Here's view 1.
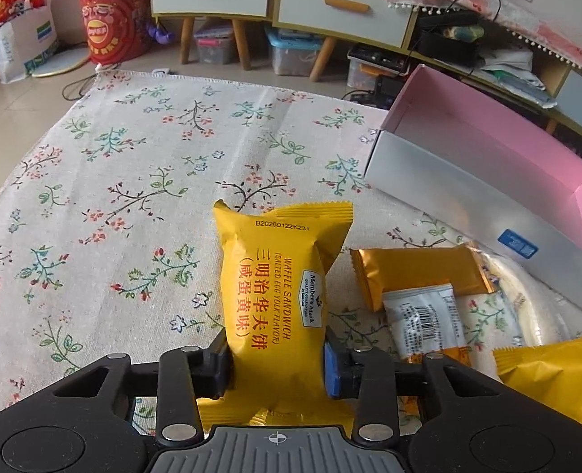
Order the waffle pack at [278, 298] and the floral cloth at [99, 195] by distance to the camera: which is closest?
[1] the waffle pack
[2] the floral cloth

[1]

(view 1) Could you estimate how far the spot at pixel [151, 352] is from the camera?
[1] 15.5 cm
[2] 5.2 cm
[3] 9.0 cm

[1]

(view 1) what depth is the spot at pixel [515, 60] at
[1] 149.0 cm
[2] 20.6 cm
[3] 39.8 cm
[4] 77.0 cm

[4]

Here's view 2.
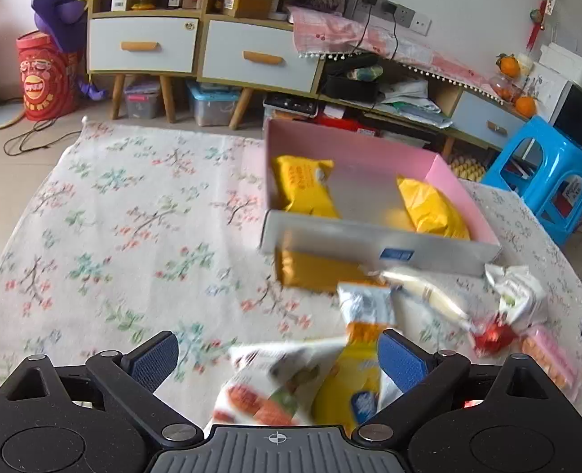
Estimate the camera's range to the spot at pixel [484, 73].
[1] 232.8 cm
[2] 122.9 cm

[2]

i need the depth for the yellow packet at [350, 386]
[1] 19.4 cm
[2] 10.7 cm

[1]

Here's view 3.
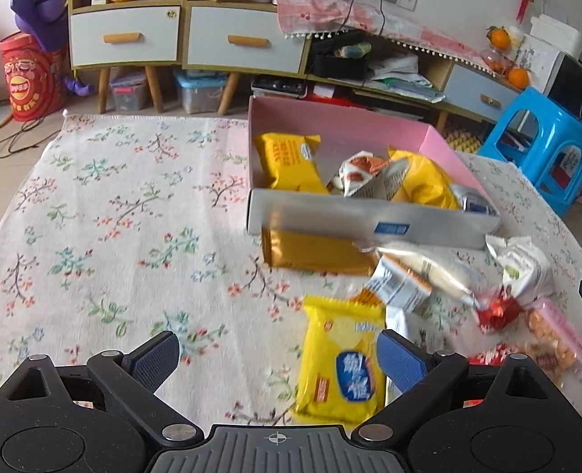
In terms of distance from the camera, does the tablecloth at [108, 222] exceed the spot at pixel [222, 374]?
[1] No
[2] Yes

[2]

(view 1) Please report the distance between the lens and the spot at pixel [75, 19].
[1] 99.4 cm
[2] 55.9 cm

[1]

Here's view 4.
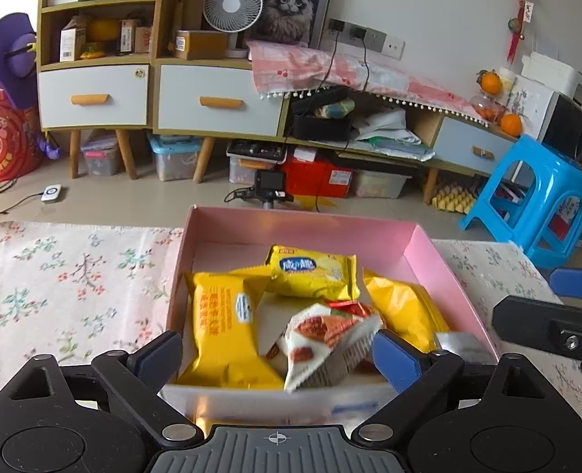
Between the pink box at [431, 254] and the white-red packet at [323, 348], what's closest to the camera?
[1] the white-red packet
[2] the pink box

[1]

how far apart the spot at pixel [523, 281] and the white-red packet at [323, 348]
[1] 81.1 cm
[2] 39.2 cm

[2]

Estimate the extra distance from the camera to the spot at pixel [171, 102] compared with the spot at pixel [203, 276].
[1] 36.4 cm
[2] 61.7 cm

[2]

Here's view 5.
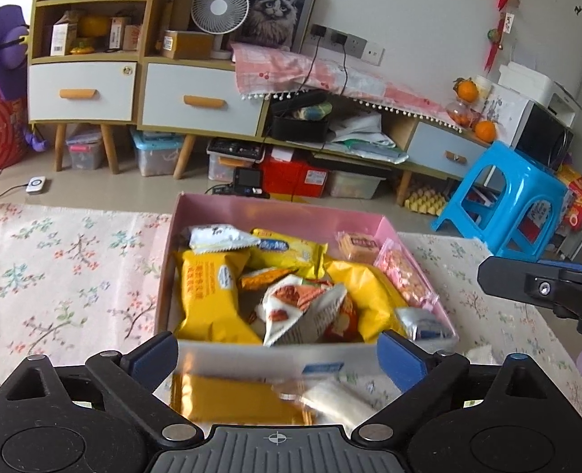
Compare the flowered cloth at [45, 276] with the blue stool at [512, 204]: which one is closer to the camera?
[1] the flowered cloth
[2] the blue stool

[1]

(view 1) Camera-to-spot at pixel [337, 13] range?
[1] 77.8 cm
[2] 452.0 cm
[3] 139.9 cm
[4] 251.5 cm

[1]

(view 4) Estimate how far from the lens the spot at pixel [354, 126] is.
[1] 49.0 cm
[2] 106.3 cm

[2]

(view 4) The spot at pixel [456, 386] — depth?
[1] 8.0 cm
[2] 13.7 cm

[1]

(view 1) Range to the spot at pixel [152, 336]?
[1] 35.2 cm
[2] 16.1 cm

[2]

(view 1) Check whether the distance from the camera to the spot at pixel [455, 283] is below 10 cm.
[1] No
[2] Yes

[1]

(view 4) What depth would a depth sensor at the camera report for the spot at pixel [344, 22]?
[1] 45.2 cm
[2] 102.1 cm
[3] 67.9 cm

[2]

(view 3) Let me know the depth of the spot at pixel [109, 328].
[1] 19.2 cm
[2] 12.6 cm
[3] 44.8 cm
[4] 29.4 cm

[1]

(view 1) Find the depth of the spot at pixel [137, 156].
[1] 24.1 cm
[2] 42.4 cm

[1]

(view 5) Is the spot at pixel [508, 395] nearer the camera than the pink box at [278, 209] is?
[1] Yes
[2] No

[1]

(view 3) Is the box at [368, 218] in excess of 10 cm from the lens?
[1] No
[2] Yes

[2]

